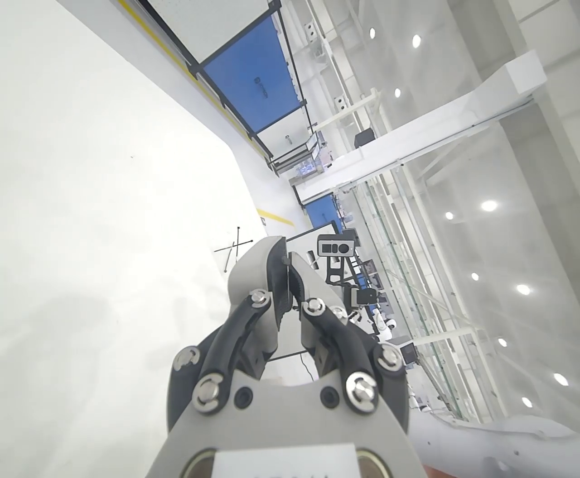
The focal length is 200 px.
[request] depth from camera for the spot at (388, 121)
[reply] About 3722 millimetres.
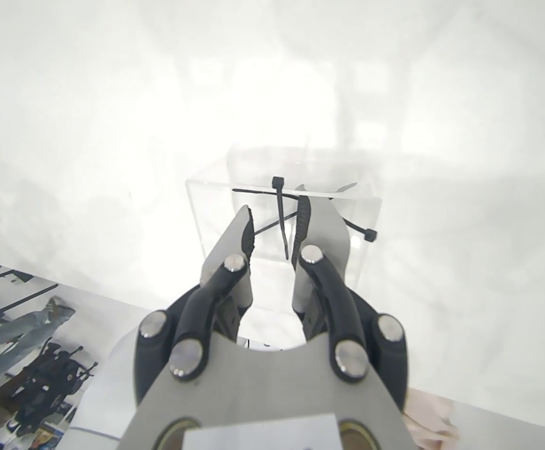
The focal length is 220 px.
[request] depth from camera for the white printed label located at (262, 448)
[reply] About 51 millimetres.
